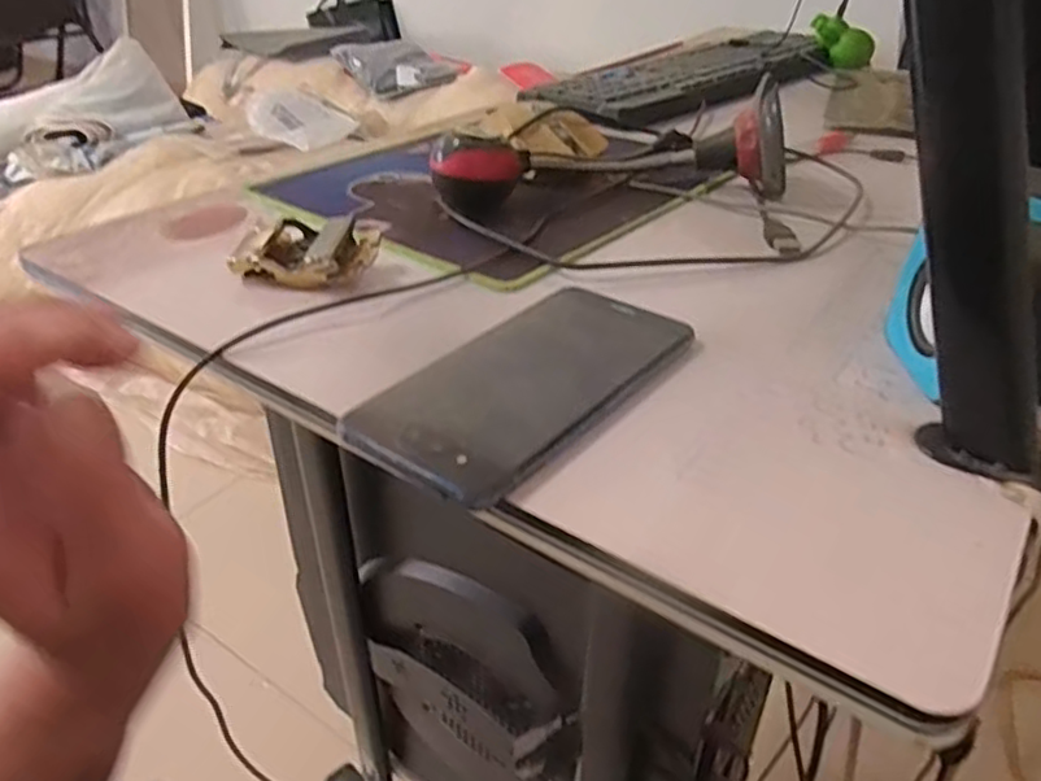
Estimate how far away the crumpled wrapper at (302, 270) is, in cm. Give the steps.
Opposite edges: (232, 252), (377, 255)
Real size across the view ~ 7.7 cm
Apparent size = sqrt((377 - 232)**2 + (255 - 252)**2) = 145 px
Focal length ~ 760 px
Depth = focal length * real size / apparent size = 760 * 7.7 / 145 = 40.4 cm
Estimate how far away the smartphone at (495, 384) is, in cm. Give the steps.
Opposite edges: (394, 473), (667, 316)
Real size across the view ~ 12.9 cm
Apparent size = sqrt((667 - 394)**2 + (473 - 316)**2) = 315 px
Depth = focal length * real size / apparent size = 760 * 12.9 / 315 = 31.1 cm
